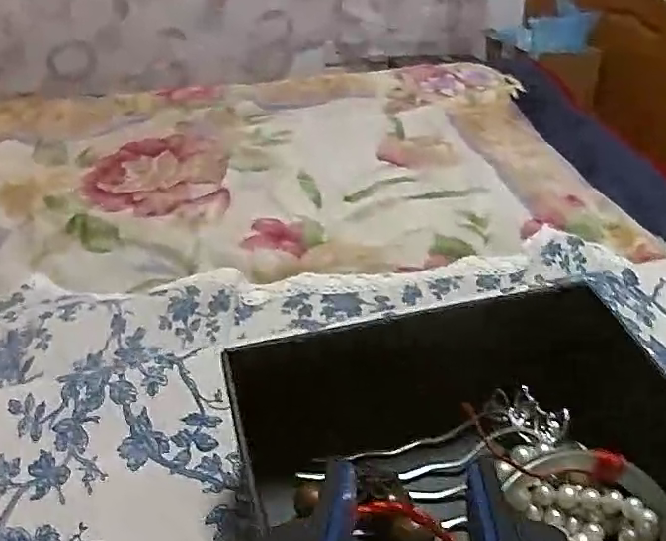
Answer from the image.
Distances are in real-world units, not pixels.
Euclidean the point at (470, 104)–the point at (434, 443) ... 108.7 cm
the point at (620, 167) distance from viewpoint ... 100.6 cm
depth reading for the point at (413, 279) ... 70.7 cm
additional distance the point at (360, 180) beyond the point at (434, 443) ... 74.6 cm
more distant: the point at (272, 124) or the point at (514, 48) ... the point at (514, 48)
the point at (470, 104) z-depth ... 119.2 cm
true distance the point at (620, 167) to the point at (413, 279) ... 55.5 cm
